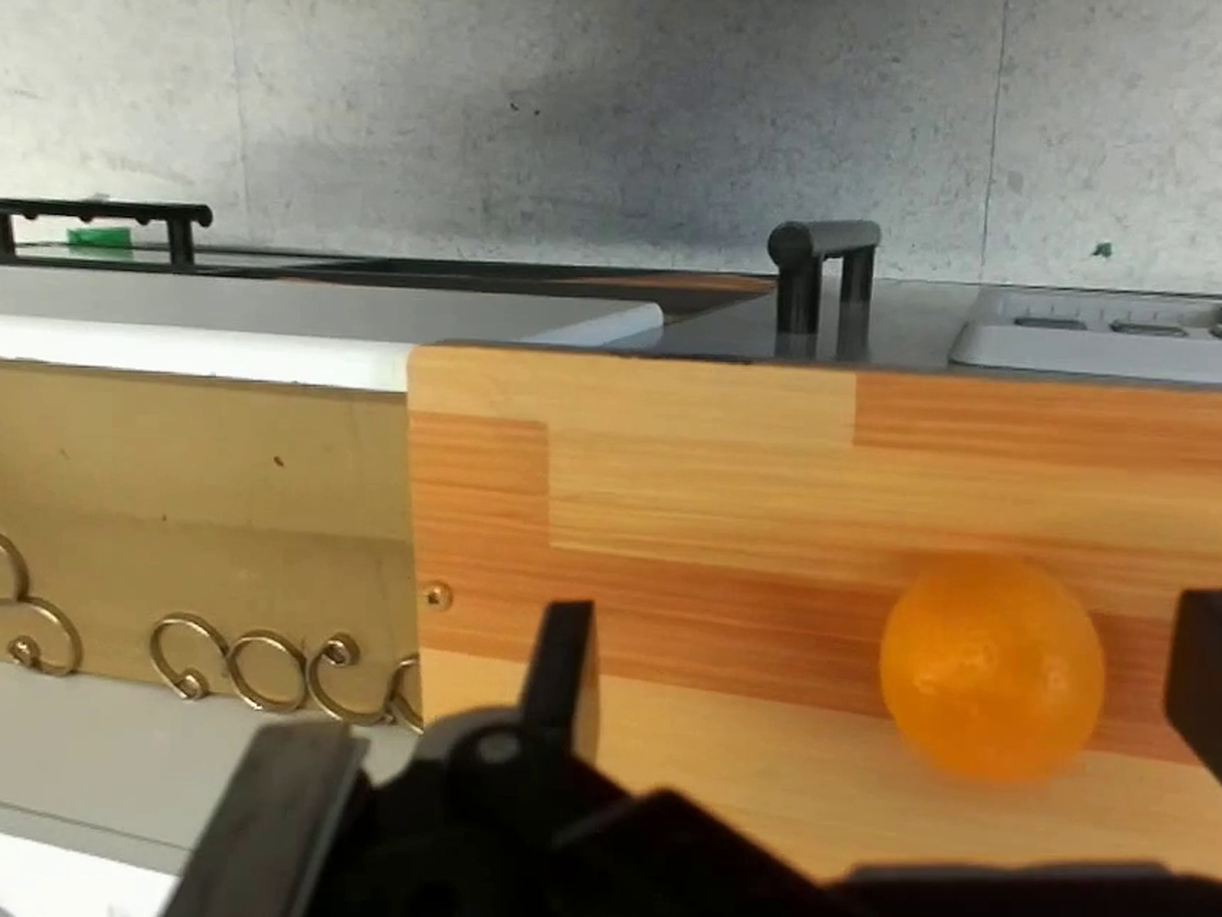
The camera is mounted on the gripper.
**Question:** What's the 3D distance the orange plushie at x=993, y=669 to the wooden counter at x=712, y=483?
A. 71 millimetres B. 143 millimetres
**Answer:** A.

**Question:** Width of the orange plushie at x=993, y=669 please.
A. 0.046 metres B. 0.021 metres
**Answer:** A.

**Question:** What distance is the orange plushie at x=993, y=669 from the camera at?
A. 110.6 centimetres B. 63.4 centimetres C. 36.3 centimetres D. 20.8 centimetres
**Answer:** D.

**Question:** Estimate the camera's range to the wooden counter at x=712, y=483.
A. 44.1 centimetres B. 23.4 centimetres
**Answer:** B.

